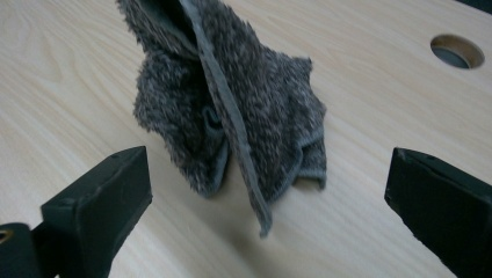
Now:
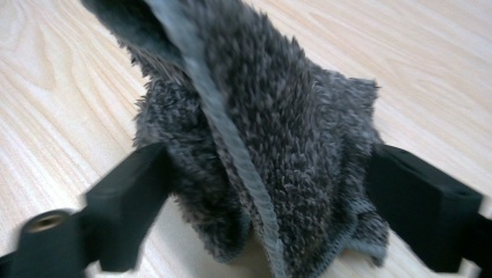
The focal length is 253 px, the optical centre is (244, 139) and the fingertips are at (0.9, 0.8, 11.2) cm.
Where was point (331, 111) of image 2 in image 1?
[278, 77]
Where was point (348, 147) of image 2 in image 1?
[293, 104]
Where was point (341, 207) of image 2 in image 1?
[292, 147]
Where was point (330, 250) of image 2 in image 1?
[286, 177]
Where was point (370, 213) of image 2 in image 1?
[312, 149]
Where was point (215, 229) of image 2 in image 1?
[196, 171]
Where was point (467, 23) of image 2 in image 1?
[386, 22]
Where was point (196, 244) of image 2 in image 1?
[184, 187]
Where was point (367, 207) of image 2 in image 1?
[308, 142]
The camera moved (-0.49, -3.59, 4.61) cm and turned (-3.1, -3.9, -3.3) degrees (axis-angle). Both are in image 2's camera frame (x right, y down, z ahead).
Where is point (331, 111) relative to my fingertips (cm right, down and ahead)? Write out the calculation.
Same point in image 1: (278, 77)
Lens distortion: small
Corrected for the turn = (278, 77) rotated by (3.1, 3.9, 3.3) degrees = (300, 64)
Disparity in y = 64 - 111 = -47 px
Pixels from centre = 64 - 139 = -75 px
Depth = (focal length * move down - pixels from centre * move ahead) / disparity = (253 * (-3.59) - (-75) * 4.61) / (-47) = (-908.27 - (-345.75)) / (-47) = -562.52 / (-47) = 12.0 cm
Right of the camera = (x - centre x) * depth / focal length = (331 - 244) * 12.0 / 253 = 4.1 cm
Down from the camera = (y - centre y) * depth / focal length = (111 - 139) * 12.0 / 253 = -1.3 cm
From the fingertips = (right, down, depth) - fingertips = (4.1, -1.3, 12.0) - (0.9, 0.8, 11.2) = (3.2, -2.1, 0.8) cm
Would the fingertips close on that exact spot? no
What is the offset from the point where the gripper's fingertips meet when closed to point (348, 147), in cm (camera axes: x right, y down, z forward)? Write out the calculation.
Same point in image 1: (293, 104)
Lens distortion: small
Corrected for the turn = (293, 104) rotated by (3.1, 3.9, 3.3) degrees = (314, 93)
Disparity in y = 93 - 147 = -54 px
Pixels from centre = 93 - 139 = -46 px
Depth = (focal length * move down - pixels from centre * move ahead) / disparity = (253 * (-3.59) - (-46) * 4.61) / (-54) = (-908.27 - (-212.06)) / (-54) = -696.21 / (-54) = 12.9 cm
Right of the camera = (x - centre x) * depth / focal length = (348 - 244) * 12.9 / 253 = 5.3 cm
Down from the camera = (y - centre y) * depth / focal length = (147 - 139) * 12.9 / 253 = 0.4 cm
From the fingertips = (right, down, depth) - fingertips = (5.3, 0.4, 12.9) - (0.9, 0.8, 11.2) = (4.4, -0.4, 1.7) cm
Would the fingertips close on that exact spot? no
